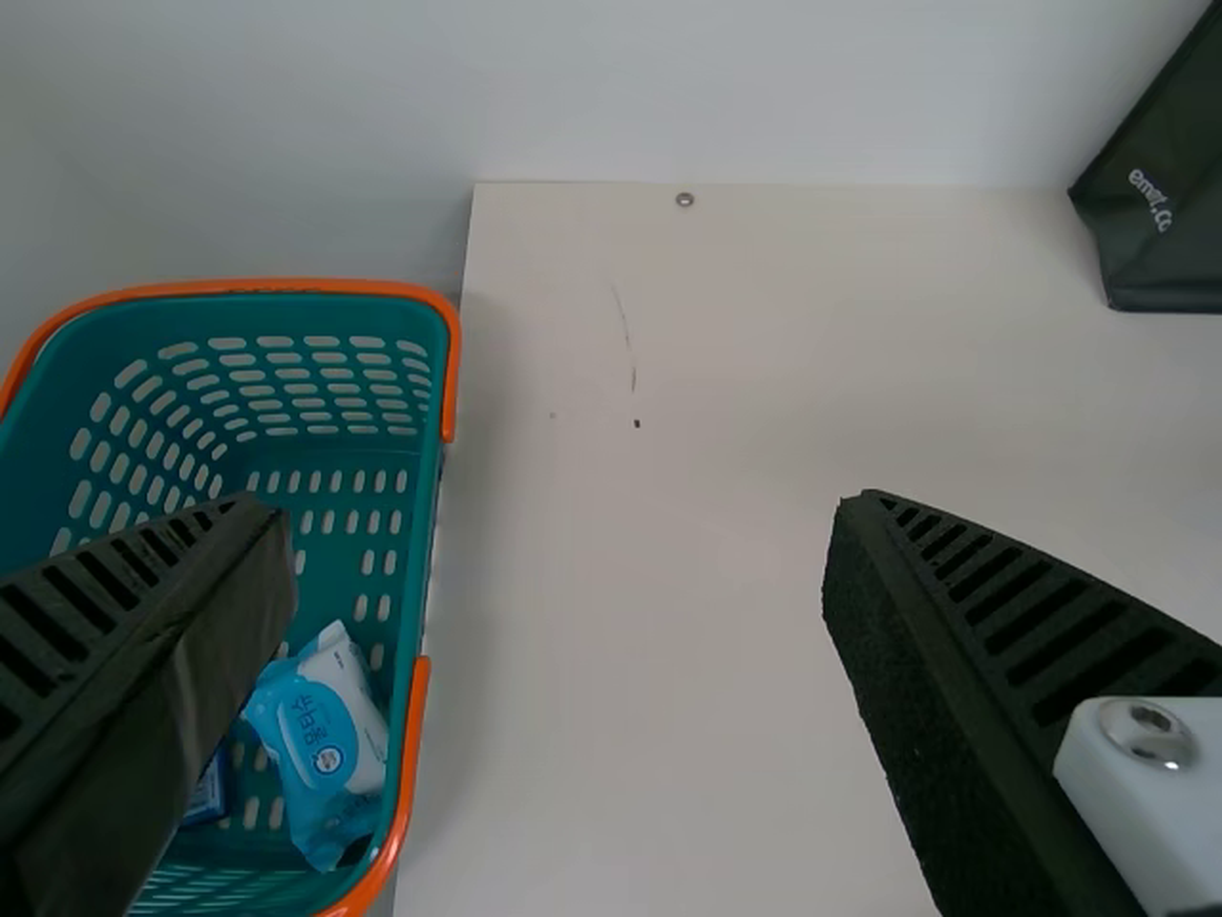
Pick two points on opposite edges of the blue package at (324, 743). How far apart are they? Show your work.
Actual span ≈ 13.1 cm
Edges: (291, 658), (362, 837)
Span in the image = sqrt((362 - 291)^2 + (837 - 658)^2) = 193 px
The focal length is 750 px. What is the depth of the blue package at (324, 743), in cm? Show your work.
Distance = focal length * actual span / span in the image = 750 * 13.1 / 193 = 50.9 cm
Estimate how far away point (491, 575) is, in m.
0.46
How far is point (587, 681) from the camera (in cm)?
42.8
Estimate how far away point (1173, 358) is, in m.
0.53
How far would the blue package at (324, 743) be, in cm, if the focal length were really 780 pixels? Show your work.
Distance = focal length * actual span / span in the image = 780 * 13.1 / 193 = 52.9 cm
